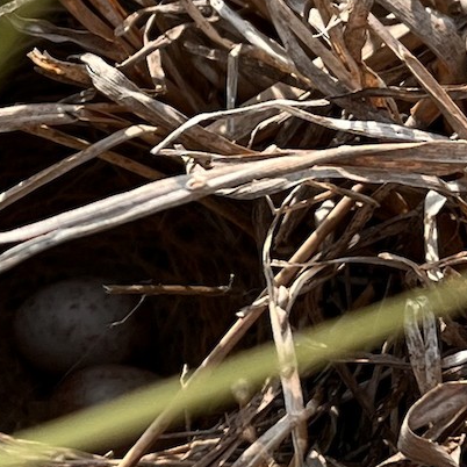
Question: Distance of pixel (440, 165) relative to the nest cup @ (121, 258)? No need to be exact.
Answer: Roughly 0.12 m.

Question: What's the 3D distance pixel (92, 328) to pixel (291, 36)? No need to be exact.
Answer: Roughly 0.10 m.

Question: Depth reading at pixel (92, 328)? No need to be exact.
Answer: Roughly 0.31 m.

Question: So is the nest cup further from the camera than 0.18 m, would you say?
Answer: Yes.

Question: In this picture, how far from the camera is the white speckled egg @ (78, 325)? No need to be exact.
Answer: Roughly 0.31 m.

